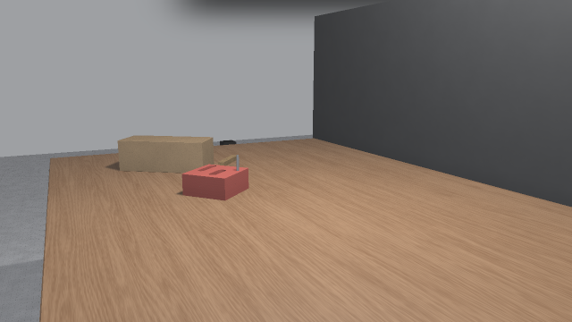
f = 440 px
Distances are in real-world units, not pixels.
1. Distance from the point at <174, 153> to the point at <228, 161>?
7.5 inches
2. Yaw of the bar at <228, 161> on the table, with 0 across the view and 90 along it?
76 degrees
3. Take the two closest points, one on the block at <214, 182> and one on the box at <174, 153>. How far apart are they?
4.8 inches
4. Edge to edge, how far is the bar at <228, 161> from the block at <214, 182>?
8.3 inches
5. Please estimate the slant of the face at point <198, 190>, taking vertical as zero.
0 degrees
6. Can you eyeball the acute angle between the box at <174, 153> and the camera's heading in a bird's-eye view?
82 degrees
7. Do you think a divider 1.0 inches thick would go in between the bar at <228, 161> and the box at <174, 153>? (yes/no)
No
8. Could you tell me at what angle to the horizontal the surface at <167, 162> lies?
90 degrees
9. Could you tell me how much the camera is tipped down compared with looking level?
12 degrees
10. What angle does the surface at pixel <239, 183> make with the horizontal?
90 degrees
